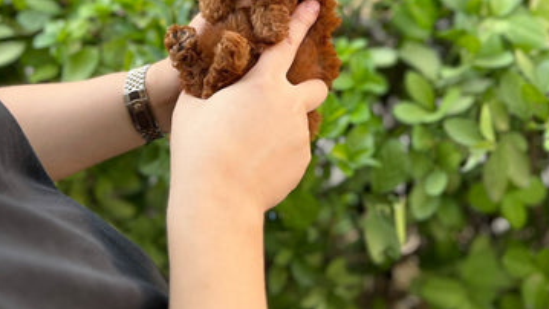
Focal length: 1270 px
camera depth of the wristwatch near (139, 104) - 36 inches
